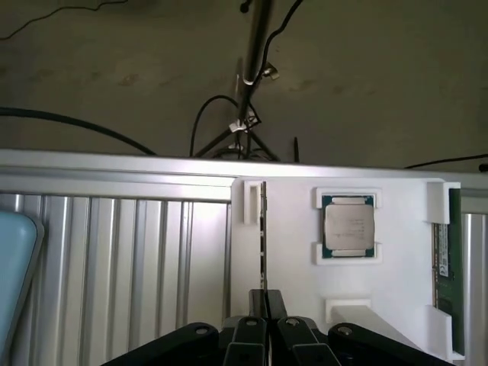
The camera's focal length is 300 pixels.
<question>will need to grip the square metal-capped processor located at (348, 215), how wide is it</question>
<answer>4.2 centimetres.</answer>
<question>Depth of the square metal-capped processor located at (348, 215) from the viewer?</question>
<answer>24.9 centimetres.</answer>
